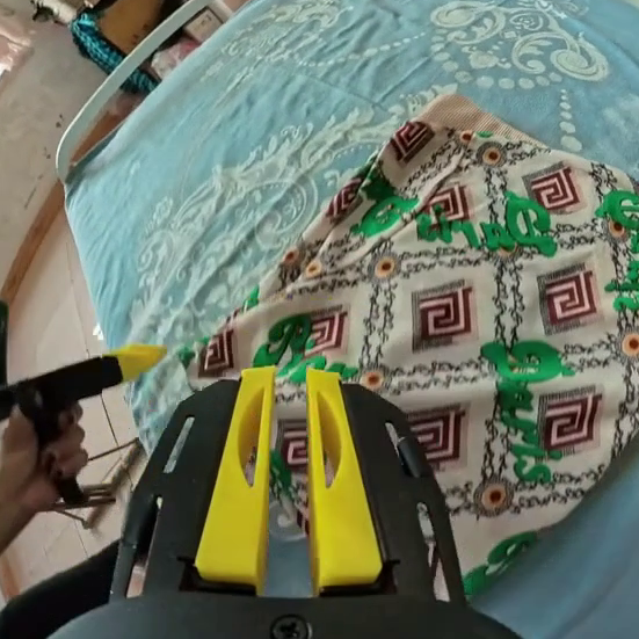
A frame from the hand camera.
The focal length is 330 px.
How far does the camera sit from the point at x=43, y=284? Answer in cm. About 217 cm.
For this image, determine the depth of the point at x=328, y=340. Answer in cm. It's 27 cm away.
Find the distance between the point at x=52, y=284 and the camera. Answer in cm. That's 206 cm.
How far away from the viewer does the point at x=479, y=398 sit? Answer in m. Maybe 0.22 m.
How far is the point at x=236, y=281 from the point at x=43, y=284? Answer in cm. About 290 cm.
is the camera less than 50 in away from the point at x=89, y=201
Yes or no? yes
